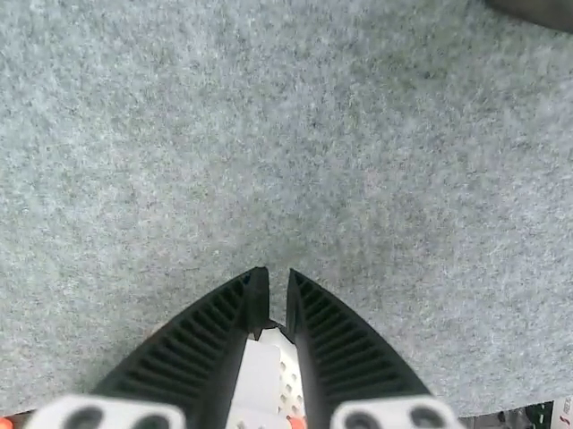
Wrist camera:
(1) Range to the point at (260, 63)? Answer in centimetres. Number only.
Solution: 18.5
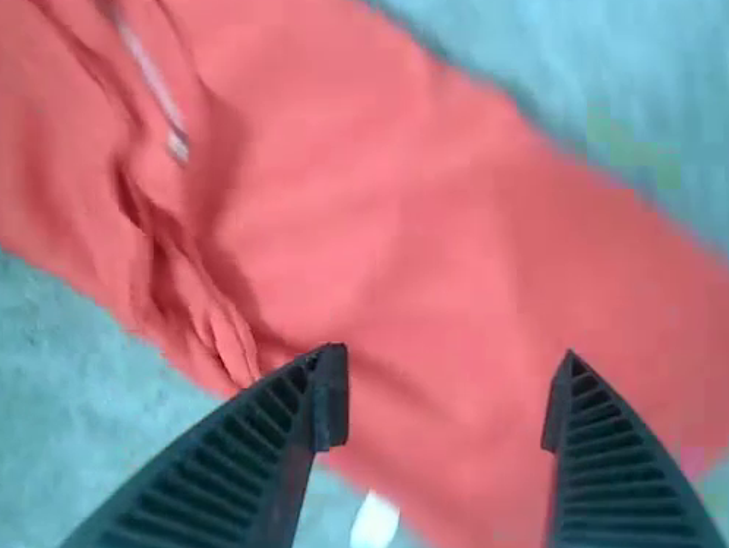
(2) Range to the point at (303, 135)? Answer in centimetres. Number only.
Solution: 21.0
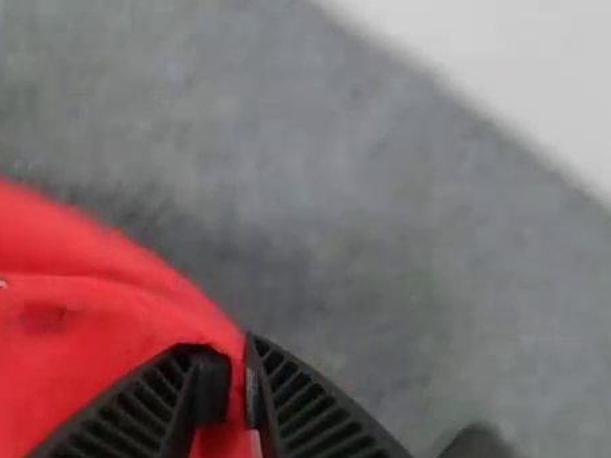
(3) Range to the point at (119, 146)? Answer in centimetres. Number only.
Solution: 33.5
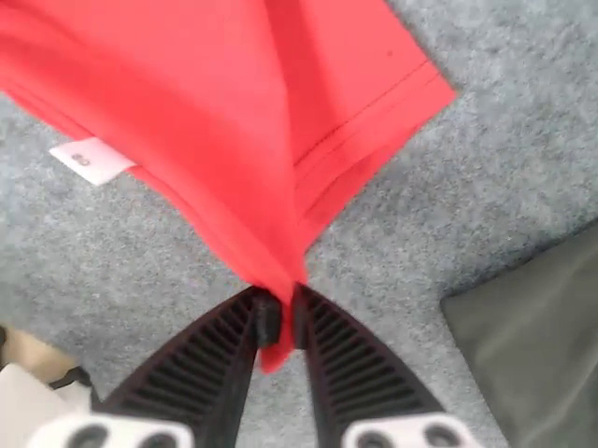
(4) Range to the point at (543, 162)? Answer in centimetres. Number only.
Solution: 20.1
